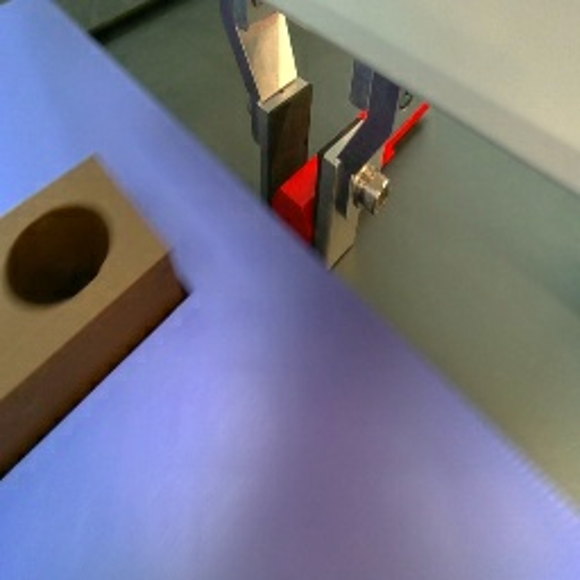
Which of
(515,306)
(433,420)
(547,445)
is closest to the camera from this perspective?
(433,420)

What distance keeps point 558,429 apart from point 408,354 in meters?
0.084

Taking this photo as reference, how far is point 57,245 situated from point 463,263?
0.458ft

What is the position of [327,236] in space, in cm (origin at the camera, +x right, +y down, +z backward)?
(1.6, -1.5, -13.0)

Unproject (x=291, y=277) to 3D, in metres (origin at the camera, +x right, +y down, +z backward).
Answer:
(0.002, -0.002, -0.074)

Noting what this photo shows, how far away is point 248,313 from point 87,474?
34 mm

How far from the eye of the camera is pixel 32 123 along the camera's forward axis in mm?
99

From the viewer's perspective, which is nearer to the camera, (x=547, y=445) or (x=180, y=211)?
(x=180, y=211)

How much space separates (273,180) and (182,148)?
0.057 metres

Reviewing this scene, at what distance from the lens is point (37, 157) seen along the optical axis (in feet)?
0.305

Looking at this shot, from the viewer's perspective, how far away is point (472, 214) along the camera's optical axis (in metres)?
0.156

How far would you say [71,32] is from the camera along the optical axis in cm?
12.1

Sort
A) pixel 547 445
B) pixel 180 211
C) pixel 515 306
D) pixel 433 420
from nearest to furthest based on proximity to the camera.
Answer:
pixel 433 420 → pixel 180 211 → pixel 547 445 → pixel 515 306

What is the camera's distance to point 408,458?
58 mm

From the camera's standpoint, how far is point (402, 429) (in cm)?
6.0

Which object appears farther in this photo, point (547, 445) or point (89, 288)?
point (547, 445)

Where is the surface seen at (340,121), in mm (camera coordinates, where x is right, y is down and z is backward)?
(30, -67, -186)

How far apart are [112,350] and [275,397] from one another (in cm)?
3.1

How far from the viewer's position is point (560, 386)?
12.0cm

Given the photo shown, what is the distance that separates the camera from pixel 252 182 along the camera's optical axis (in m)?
0.166

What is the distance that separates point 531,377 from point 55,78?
173mm

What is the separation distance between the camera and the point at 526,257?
0.145 meters

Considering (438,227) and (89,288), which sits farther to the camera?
(438,227)
